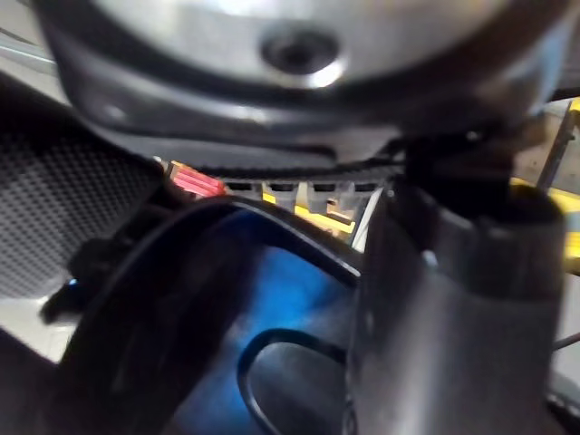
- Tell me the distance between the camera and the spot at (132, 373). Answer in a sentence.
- The image puts the spot at (132, 373) at a depth of 3.9 in.
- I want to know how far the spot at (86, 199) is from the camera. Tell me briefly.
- The camera depth at the spot at (86, 199) is 5.1 in.
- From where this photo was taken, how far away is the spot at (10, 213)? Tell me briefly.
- The depth of the spot at (10, 213) is 4.5 in.
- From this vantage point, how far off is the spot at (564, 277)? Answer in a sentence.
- The spot at (564, 277) has a depth from the camera of 1.6 in.
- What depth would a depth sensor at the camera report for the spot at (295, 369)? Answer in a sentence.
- The camera sees the spot at (295, 369) at a depth of 4.9 in.
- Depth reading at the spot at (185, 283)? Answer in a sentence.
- By my estimate, the spot at (185, 283) is 4.4 in from the camera.
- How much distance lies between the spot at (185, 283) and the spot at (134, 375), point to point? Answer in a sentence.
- Between the spot at (185, 283) and the spot at (134, 375), the distance is 1.5 in.
